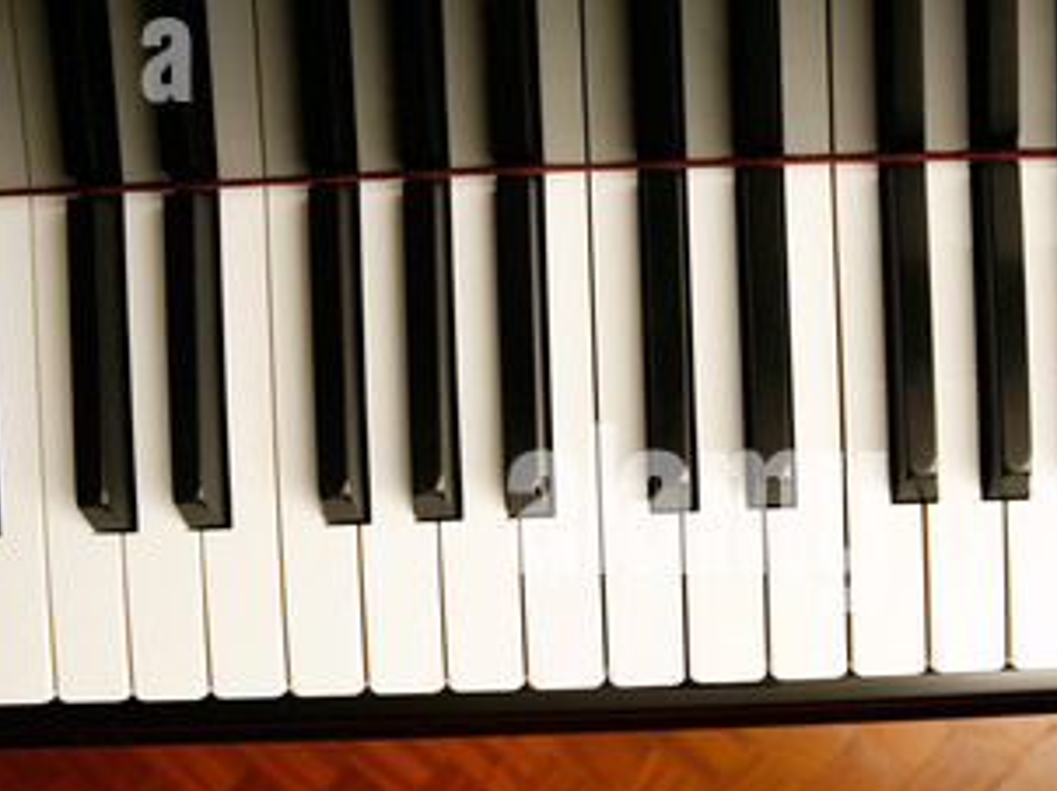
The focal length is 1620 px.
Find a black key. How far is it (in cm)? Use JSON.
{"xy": [526, 348], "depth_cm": 46.2}
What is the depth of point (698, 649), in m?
0.473
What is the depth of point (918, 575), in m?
0.471
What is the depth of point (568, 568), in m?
0.472
